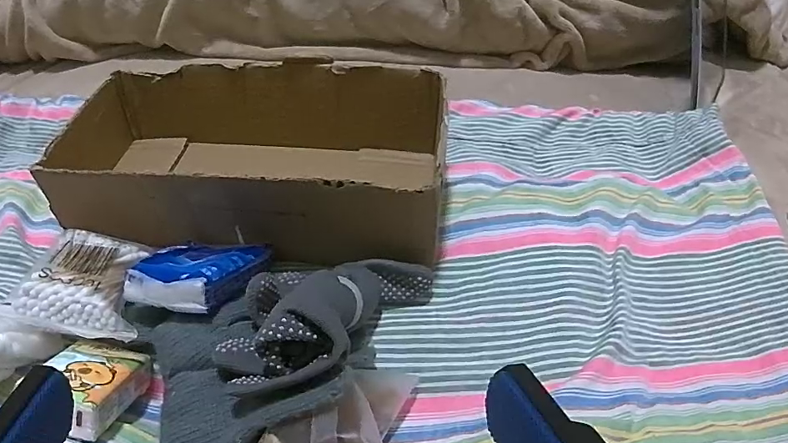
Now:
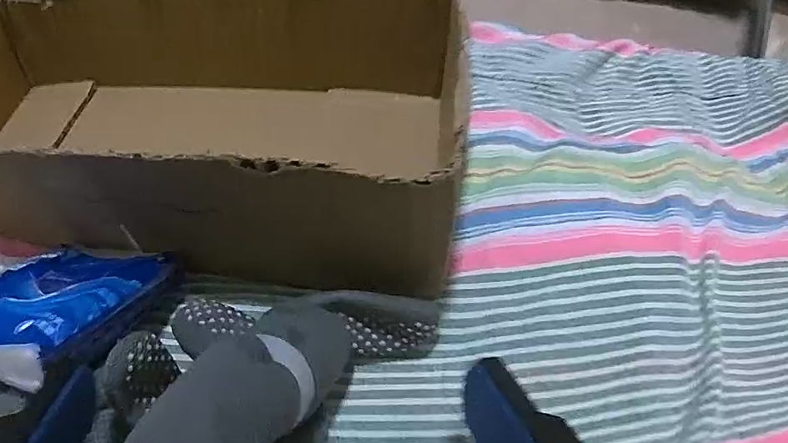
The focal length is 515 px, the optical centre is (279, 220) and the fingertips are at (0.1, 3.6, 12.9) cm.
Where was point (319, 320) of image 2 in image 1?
[364, 273]
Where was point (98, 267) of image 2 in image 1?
[224, 249]
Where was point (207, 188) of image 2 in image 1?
[302, 198]
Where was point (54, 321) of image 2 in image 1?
[211, 269]
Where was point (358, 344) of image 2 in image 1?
[385, 293]
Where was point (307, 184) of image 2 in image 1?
[358, 195]
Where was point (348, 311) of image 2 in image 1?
[379, 271]
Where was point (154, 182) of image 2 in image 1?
[270, 195]
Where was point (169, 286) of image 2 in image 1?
[267, 263]
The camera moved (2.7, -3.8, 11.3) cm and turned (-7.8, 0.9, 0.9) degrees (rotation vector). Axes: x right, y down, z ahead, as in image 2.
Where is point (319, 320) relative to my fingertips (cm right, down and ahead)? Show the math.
In image 1: (364, 273)
Lens distortion: small
With the camera's turn undone = (364, 273) rotated by (7.8, -0.9, -0.9) degrees = (356, 201)
Parallax in y = 201 − 320 = -119 px
Pixels from centre = 201 − 220 = -19 px
Depth = (focal length × move down − pixels from centre × move ahead) / parallax = (515 × (-3.8) − (-19) × 11.3) / (-119) = (-1957 − (-214.7)) / (-119) = -1742.3 / (-119) = 14.6 cm
Right of the camera = (x − centre x) × depth / focal length = (319 − 279) × 14.6 / 515 = 1.1 cm
Down from the camera = (y − centre y) × depth / focal length = (320 − 220) × 14.6 / 515 = 2.8 cm
From the fingertips = (right, down, depth) − fingertips = (1.1, 2.8, 14.6) − (0.1, 3.6, 12.9) = (1.0, -0.8, 1.7) cm
Between the fingers? no
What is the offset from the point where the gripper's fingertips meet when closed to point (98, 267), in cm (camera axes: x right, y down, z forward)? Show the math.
In image 1: (224, 249)
Lens distortion: small
With the camera's turn undone = (224, 249) rotated by (7.8, -0.9, -0.9) degrees = (216, 180)
Parallax in x = 216 − 98 = 118 px
Pixels from centre = 216 − 279 = -63 px
Depth = (focal length × move right − pixels from centre × move ahead) / parallax = (515 × 2.7 − (-63) × 11.3) / 118 = (1390.5 − (-711.9)) / 118 = 2102.4 / 118 = 17.8 cm
Right of the camera ≈ -6.5 cm
Down from the camera ≈ 1.7 cm
From the fingertips = (right, down, depth) − fingertips = (-6.5, 1.7, 17.8) − (0.1, 3.6, 12.9) = (-6.6, -1.9, 4.9) cm
Between the fingers? no
